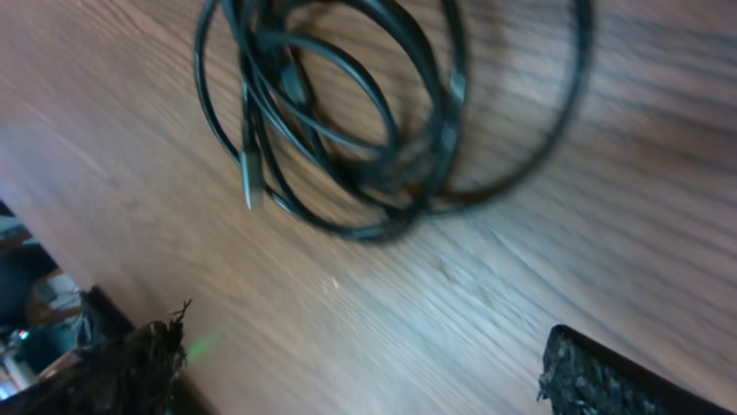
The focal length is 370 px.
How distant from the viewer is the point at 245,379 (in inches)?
12.74

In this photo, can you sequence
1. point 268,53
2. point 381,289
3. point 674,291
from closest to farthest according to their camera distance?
point 674,291 → point 268,53 → point 381,289

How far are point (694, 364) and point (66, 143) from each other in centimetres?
49.3

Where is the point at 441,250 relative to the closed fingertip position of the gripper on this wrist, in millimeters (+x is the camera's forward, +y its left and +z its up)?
(73, -35, 15)

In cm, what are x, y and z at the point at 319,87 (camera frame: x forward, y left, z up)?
(17.5, 2.1, 5.6)

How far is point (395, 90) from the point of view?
6.08 inches

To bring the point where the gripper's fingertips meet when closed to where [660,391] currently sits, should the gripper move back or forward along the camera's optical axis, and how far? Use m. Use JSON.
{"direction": "back", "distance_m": 0.033}

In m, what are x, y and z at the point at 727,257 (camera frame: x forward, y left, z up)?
(0.113, -0.110, -0.016)

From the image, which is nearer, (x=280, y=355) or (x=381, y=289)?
(x=381, y=289)

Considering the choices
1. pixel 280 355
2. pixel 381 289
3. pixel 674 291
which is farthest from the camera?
pixel 280 355

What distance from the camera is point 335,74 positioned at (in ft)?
0.549

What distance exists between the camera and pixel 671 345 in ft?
0.423

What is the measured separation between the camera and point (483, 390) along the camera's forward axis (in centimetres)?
18.3

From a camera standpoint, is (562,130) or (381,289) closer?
(562,130)

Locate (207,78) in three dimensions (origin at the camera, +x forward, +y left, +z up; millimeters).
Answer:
(217, 92, 74)

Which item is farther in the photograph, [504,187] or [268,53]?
[268,53]

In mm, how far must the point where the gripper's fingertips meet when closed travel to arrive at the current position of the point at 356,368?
153

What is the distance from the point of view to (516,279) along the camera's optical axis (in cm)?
15.3

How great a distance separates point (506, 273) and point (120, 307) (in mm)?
468

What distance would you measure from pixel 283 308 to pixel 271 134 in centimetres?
12.0

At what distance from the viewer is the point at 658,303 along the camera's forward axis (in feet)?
0.417

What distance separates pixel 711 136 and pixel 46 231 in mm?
679

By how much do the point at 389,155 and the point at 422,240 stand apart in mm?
42

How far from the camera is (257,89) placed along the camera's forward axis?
18.0 cm

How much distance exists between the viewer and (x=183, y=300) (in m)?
0.339

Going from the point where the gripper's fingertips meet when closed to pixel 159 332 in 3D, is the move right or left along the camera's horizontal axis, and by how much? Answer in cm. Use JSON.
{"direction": "left", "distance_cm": 4.6}

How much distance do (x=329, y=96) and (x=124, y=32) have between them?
17.5cm
